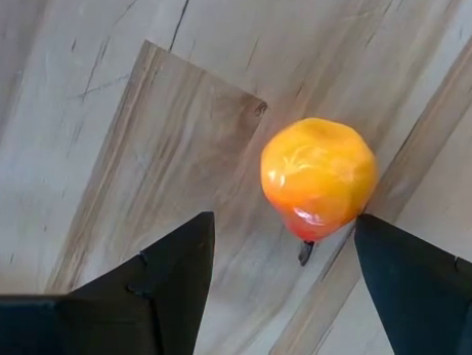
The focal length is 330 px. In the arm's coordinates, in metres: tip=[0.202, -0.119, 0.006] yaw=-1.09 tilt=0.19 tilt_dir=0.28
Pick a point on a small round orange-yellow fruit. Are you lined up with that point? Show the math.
Small round orange-yellow fruit: pixel (318, 164)
Where the gripper would land: (282, 231)
Error right in the image ≈ 0.007 m
Error up in the image ≈ 0.026 m
Image right, in the arm's axes = (cos(yaw), sin(yaw)) = (cos(-1.09), sin(-1.09)) = (0.462, -0.887)
Image up, in the arm's axes = (-sin(yaw), cos(yaw)) = (0.887, 0.462)
Move = error right * image right + error up * image up = 0.007 * (0.462, -0.887) + 0.026 * (0.887, 0.462) = (0.026, 0.006) m
Target = tip + move = (0.202, -0.119) + (0.026, 0.006) = (0.228, -0.113) m
Distance to move = sqrt(0.026^2 + 0.006^2) = 0.027 m
Lined up (within 0.02 m)? 0.027 >= 0.02, so no
